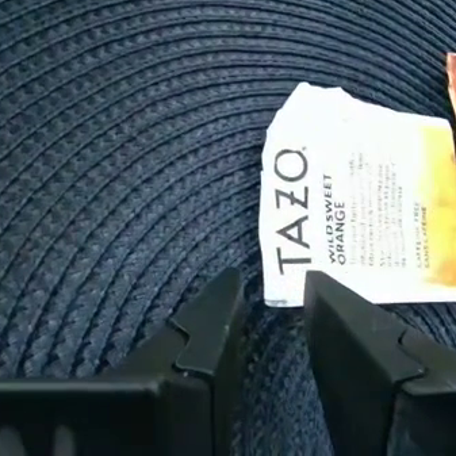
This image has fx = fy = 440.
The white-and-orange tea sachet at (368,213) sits 4cm from the gripper's fingertips.
